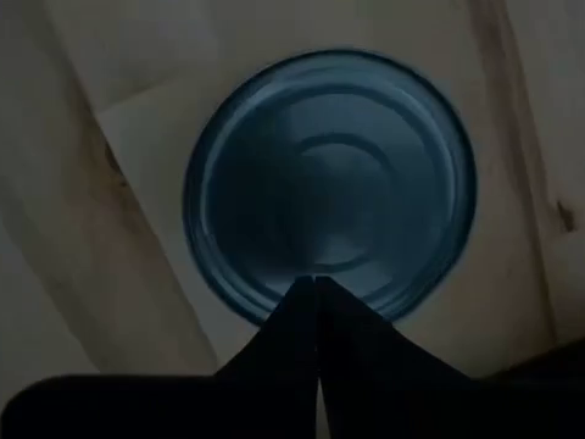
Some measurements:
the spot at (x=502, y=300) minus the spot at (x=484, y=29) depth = 3.0 cm.
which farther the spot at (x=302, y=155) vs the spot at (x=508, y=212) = The spot at (x=508, y=212).
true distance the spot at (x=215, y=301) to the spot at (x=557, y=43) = 15.1 cm.
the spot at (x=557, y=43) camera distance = 13.7 cm.
